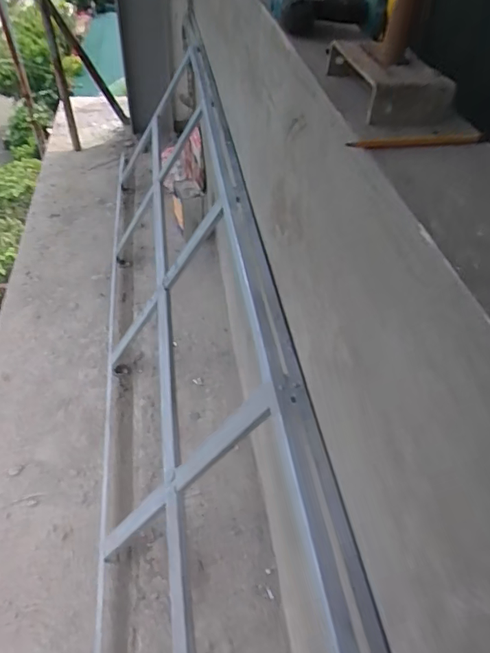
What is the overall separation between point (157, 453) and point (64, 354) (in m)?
0.565

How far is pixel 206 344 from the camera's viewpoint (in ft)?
5.264

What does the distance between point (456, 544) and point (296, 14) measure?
0.721 metres

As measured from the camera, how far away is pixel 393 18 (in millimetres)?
499

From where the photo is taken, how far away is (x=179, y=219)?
1874 mm

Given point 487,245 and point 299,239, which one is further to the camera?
point 299,239

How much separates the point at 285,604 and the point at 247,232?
0.909 metres

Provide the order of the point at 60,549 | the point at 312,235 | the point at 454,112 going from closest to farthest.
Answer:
1. the point at 454,112
2. the point at 312,235
3. the point at 60,549

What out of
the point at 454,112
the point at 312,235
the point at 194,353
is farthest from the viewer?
the point at 194,353

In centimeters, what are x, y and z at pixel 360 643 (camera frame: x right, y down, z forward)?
(13.6, 37.4, 52.6)

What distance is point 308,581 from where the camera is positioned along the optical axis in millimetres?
1124

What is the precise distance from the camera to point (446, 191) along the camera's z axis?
0.411 meters

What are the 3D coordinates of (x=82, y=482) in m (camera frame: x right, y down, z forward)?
(-0.470, 0.452, 1.293)

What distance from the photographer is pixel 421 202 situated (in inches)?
15.55

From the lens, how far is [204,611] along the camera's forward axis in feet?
3.542

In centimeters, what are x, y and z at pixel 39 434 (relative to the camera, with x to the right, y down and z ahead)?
(-64.1, 33.7, 139.2)

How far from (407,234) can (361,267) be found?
0.345 feet

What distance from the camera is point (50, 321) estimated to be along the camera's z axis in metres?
1.627

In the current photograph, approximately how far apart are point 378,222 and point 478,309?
162mm

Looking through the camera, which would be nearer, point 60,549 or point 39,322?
point 60,549

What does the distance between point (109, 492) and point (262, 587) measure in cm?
49.7

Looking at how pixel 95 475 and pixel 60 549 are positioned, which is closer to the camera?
pixel 60 549

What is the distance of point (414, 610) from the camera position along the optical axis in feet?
1.492
